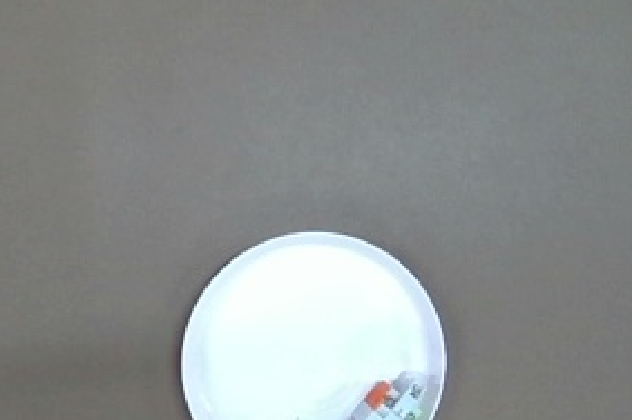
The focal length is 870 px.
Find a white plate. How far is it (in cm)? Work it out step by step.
Position in the image: (311, 318)
Edges: (182, 363), (445, 363)
Size in pixels = 445 - 182 = 263 px
Actual size ≈ 18.5 cm
Depth = focal length · actual size / size in pixels = 870 · 18.5 / 263 = 61.2 cm
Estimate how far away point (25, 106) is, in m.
0.596
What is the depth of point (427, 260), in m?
0.613
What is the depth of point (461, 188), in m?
0.608
